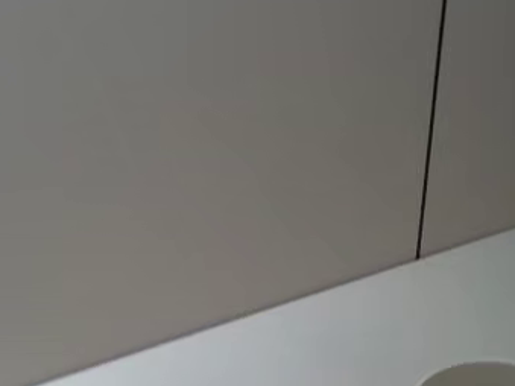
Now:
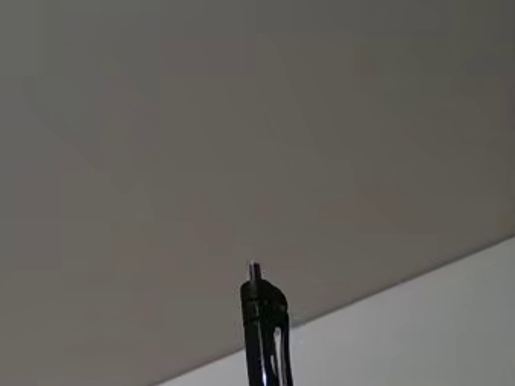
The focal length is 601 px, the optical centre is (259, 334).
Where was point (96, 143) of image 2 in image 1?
[13, 134]
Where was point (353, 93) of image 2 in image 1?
[279, 113]
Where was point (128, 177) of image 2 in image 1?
[44, 171]
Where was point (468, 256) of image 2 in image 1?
[372, 276]
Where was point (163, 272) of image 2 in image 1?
[73, 270]
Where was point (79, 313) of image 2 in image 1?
out of view
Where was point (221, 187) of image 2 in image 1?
[140, 191]
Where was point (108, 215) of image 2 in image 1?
[20, 207]
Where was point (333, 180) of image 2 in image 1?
[252, 194]
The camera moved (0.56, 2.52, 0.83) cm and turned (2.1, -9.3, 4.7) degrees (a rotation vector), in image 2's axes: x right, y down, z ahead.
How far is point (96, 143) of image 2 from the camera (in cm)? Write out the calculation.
Same point in image 1: (13, 134)
Lens distortion: small
Without the rotation = (13, 134) rotated by (-2.1, 9.3, -4.7) degrees = (109, 183)
Parallax in y = 183 − 143 = 40 px
Pixels from centre = 183 − 334 = -151 px
Depth = (focal length × move down − pixels from centre × move ahead) / parallax = (601 × 2.52 − (-151) × 0.83) / 40 = (1514.52 − (-125.33)) / 40 = 1639.85 / 40 = 41.0 cm
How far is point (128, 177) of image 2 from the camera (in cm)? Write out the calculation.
Same point in image 1: (44, 171)
Lens distortion: small
Without the rotation = (44, 171) rotated by (-2.1, 9.3, -4.7) degrees = (139, 214)
Parallax in y = 214 − 177 = 37 px
Pixels from centre = 214 − 334 = -120 px
Depth = (focal length × move down − pixels from centre × move ahead) / parallax = (601 × 2.52 − (-120) × 0.83) / 37 = (1514.52 − (-99.6)) / 37 = 1614.12 / 37 = 43.6 cm
